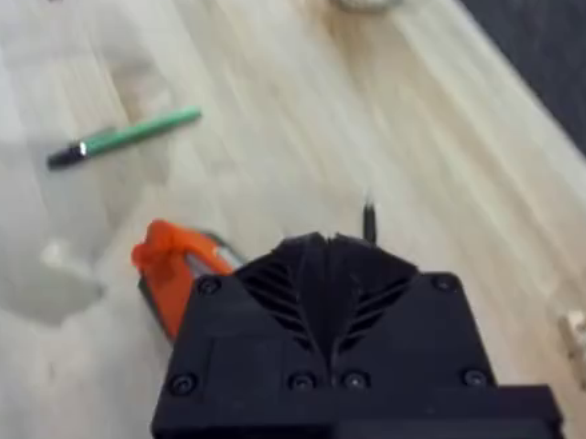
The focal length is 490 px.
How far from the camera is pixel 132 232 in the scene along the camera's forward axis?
17.12 inches

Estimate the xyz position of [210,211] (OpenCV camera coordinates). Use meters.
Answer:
(-0.074, -0.007, 0.446)

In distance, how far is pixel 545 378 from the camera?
393mm

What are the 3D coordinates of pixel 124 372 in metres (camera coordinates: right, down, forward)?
(-0.129, 0.118, 0.387)

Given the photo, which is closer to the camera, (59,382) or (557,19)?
(59,382)

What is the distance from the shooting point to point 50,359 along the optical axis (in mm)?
390

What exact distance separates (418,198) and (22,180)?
362 mm

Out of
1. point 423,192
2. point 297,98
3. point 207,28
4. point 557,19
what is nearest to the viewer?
point 423,192

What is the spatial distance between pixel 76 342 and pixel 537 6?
2.028 meters

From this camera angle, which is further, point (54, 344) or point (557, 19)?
point (557, 19)

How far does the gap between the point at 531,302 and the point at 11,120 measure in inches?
20.05

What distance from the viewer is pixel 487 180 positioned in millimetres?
469

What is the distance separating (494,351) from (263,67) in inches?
14.12

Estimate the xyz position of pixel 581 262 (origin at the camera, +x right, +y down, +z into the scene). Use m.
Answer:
(0.266, 0.040, 0.436)

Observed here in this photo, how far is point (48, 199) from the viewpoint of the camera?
446mm

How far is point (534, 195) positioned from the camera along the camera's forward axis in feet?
1.521

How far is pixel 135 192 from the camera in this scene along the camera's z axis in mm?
451

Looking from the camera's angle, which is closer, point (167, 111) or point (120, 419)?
point (120, 419)

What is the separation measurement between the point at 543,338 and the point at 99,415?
36.1 cm

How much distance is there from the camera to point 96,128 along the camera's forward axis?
478 millimetres

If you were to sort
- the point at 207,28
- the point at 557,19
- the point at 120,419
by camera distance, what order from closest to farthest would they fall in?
1. the point at 120,419
2. the point at 207,28
3. the point at 557,19

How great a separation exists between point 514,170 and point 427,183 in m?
0.093

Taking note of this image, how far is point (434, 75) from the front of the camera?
52.5 cm
